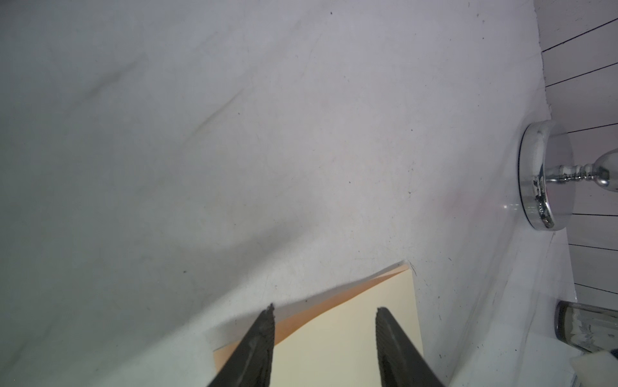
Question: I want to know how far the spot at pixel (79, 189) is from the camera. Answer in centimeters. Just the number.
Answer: 8.4

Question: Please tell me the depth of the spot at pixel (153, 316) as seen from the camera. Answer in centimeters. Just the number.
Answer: 9.4

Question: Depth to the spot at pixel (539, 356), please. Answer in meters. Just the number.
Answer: 0.314

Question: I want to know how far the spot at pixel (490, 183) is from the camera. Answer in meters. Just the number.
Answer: 0.252

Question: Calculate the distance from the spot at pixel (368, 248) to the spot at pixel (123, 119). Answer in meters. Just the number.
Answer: 0.151

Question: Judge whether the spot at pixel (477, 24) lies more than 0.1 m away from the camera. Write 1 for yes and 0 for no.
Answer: 1

